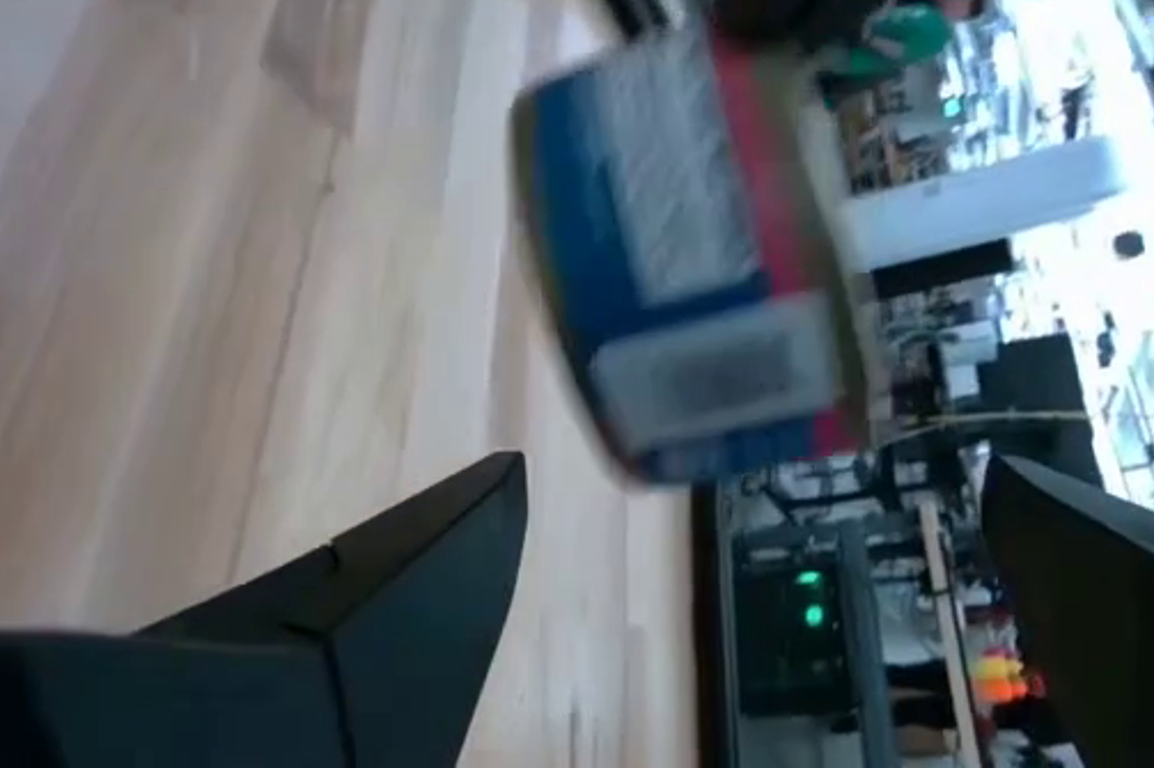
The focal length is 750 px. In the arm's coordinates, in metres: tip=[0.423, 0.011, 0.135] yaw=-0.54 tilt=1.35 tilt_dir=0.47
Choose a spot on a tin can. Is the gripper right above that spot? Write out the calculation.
Tin can: at (703, 296)
Spot straight below the gripper: (79, 606)
Offset right in the image ≈ -0.020 m (measured in the arm's xy plane; from this camera angle, the point appears right of the landing spot)
Offset up in the image ≈ 0.020 m
Image right, in the arm's axes = (cos(yaw), sin(yaw)) = (cos(-0.54), sin(-0.54)) = (0.858, -0.514)
Image up, in the arm's axes = (-sin(yaw), cos(yaw)) = (0.514, 0.858)
Move = offset right × image right + offset up × image up = -0.020 × (0.858, -0.514) + 0.020 × (0.514, 0.858) = (-0.007, 0.027) m
New position = tip + move = (0.423, 0.011) + (-0.007, 0.027) = (0.416, 0.038) m
Distance to move = √((-0.007)² + 0.027²) = 0.028 m
Lined up (within 0.02 m)? 0.028 ≥ 0.02, so no
